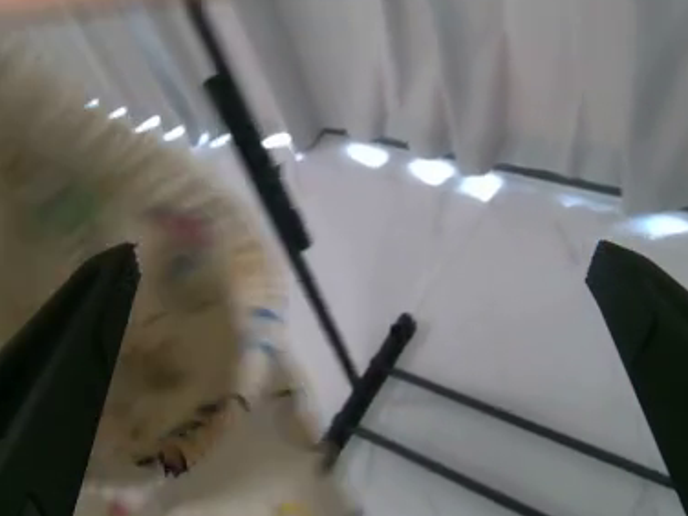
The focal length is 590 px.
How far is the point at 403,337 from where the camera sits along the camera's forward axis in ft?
4.23

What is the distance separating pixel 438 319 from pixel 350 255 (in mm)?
305

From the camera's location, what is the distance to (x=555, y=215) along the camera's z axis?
4.640 feet

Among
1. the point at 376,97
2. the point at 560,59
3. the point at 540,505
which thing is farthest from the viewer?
the point at 376,97

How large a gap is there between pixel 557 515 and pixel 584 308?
1.388 ft

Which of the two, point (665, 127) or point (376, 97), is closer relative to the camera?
point (665, 127)

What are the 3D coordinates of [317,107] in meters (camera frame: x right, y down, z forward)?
(-0.082, -0.452, 1.796)

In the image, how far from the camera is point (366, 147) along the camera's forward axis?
5.759ft

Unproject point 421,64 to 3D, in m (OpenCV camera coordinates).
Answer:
(0.184, -0.464, 1.453)

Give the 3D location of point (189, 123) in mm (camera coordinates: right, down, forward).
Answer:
(-526, -456, 2008)

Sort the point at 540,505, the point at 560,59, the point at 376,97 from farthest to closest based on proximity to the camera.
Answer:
the point at 376,97 → the point at 560,59 → the point at 540,505

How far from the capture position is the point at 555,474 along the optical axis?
1.04 m

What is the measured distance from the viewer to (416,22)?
1365 mm

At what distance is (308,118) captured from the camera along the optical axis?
71.02 inches

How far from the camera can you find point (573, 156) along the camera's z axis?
1411 millimetres

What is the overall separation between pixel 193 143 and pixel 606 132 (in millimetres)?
1297

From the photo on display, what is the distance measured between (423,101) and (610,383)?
79.8 cm

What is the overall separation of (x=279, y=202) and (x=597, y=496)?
721 mm

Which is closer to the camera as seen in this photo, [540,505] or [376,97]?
[540,505]

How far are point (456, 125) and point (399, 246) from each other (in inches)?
12.77

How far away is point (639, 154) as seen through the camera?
125.8cm

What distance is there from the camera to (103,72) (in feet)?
6.84
